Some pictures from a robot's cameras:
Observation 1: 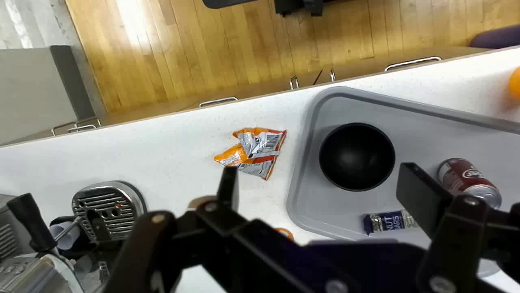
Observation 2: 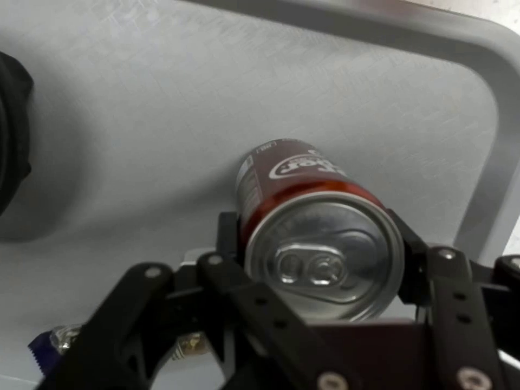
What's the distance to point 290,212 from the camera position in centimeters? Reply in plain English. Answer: The distance from the camera to point 290,212 is 13.8 centimeters.
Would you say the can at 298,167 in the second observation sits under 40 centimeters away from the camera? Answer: yes
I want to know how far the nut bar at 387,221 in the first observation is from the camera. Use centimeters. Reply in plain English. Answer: The distance from the camera to the nut bar at 387,221 in the first observation is 56.6 centimeters.
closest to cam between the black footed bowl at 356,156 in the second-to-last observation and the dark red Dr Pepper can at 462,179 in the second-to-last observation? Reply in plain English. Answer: In the comparison between the black footed bowl at 356,156 in the second-to-last observation and the dark red Dr Pepper can at 462,179 in the second-to-last observation, the closer to the camera is the dark red Dr Pepper can.
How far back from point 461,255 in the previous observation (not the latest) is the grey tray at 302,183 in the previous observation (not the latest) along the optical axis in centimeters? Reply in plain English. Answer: The depth gap between point 461,255 in the previous observation (not the latest) and the farther grey tray at 302,183 in the previous observation (not the latest) is 52.7 centimeters.
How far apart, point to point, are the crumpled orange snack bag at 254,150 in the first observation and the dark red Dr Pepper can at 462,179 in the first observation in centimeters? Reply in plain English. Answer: A string stretched from the crumpled orange snack bag at 254,150 in the first observation to the dark red Dr Pepper can at 462,179 in the first observation would measure 33.9 centimeters.
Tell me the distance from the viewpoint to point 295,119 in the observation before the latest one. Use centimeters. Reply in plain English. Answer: The distance from the camera to point 295,119 in the observation before the latest one is 56.9 centimeters.
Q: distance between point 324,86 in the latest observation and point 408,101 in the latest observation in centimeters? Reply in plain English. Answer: A string stretched from point 324,86 in the latest observation to point 408,101 in the latest observation would measure 4.7 centimeters.
